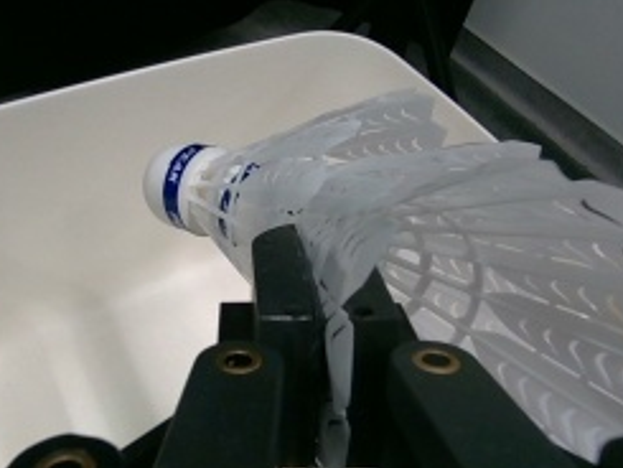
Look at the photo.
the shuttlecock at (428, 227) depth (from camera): 134 mm
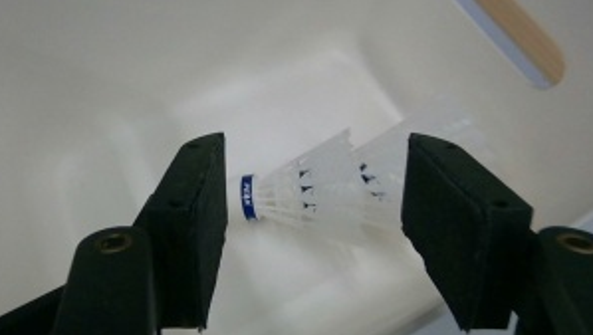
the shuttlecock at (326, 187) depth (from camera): 236 mm
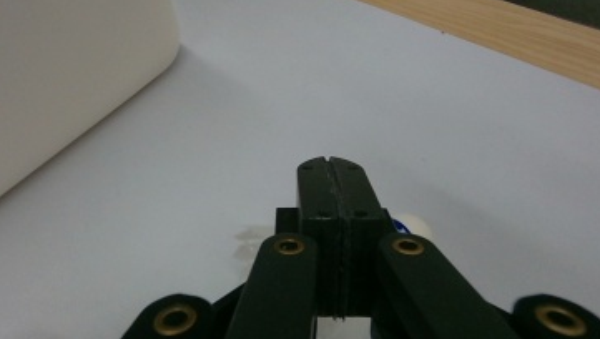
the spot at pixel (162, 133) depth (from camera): 216 mm
